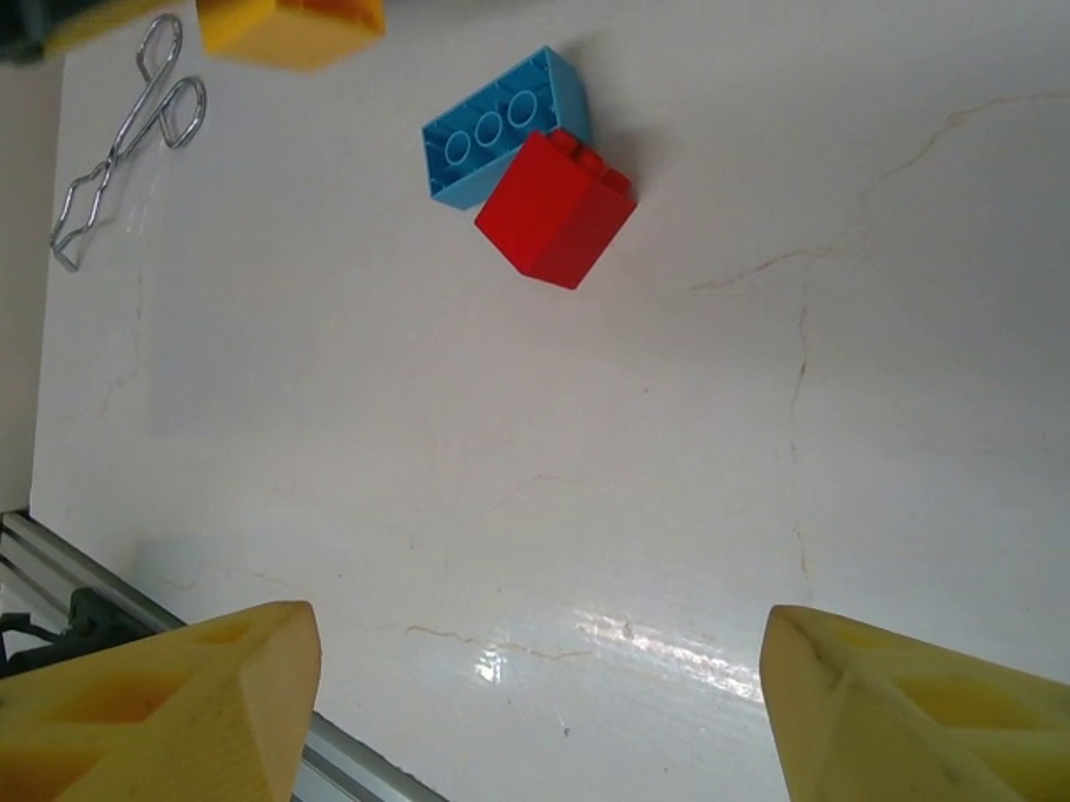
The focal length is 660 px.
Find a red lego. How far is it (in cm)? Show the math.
Location: (555, 209)
Edge pixels: (514, 266), (596, 152)
Span in the image = √((596 - 514)² + (266 - 152)²) = 140 px
True span ≈ 4.5 cm
Depth = focal length × true span / span in the image = 660 × 4.5 / 140 = 21.2 cm
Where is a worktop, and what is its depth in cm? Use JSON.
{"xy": [669, 435], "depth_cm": 21.9}
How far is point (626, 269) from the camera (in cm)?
23.0
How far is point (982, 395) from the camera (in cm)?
16.6
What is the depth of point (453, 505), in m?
0.277
